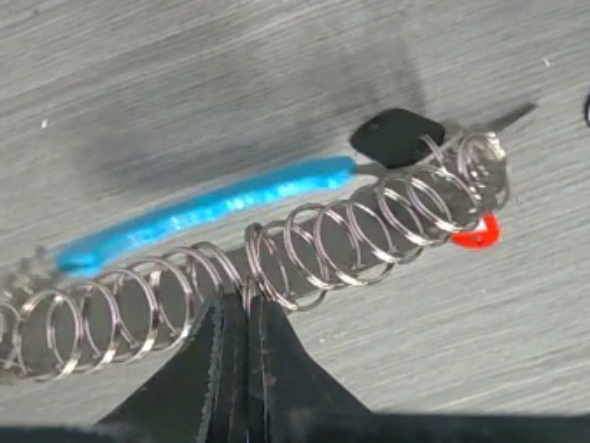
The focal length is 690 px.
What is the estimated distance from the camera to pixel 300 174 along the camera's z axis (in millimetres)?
282

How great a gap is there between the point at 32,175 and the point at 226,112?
0.085 metres

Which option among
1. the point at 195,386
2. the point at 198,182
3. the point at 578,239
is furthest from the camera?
the point at 578,239

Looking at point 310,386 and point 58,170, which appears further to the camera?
point 58,170

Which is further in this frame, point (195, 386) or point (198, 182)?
point (198, 182)

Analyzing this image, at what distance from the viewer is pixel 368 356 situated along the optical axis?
0.320m

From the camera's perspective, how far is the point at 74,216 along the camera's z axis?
28.7 cm

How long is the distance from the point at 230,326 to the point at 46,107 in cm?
18.9

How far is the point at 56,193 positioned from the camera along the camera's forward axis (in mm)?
283

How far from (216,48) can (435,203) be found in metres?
0.116

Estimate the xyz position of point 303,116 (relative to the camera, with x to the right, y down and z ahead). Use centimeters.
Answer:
(0.3, -4.2, 27.9)

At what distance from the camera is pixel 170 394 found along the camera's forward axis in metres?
0.086

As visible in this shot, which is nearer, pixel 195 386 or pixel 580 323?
pixel 195 386

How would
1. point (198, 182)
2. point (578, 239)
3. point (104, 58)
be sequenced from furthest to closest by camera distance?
point (578, 239) > point (198, 182) > point (104, 58)

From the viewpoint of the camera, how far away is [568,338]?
32.3cm

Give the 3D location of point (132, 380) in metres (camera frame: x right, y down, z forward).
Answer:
(-0.076, 0.074, 0.317)

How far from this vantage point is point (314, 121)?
11.01 inches

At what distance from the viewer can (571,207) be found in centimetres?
30.1

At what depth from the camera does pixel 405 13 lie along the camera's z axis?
268 mm

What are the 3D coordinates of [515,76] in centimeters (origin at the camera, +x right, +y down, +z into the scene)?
(8.8, -5.8, 27.9)

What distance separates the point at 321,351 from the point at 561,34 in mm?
168

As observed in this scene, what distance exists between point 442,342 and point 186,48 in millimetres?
173

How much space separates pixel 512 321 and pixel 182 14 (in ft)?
0.647
